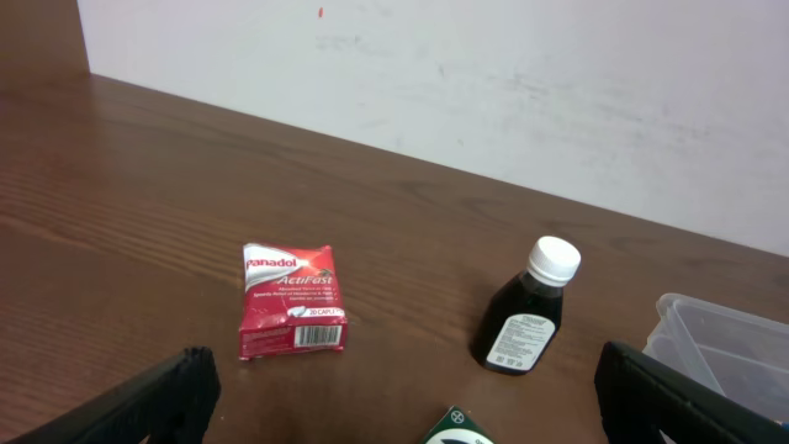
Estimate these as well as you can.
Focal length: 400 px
**If you moved each item into the custom-cut foam slot meant for the other, which would refuse to go in, the red box located at x=294, y=322 or the white cap located at x=555, y=258?
A: the red box
B: the white cap**
A

**If only the left half of the picture were blacked out, would the white cap located at x=555, y=258 be mostly blacked out too?
A: yes
B: no**
B

**Set down on a tray, which would leave less free space on it, the red box located at x=294, y=322 or the white cap located at x=555, y=258?
A: the red box
B: the white cap**
A

**If the photo were rotated 360 degrees, which side would the white cap located at x=555, y=258 end up on, right or left?
A: right
B: left**
A

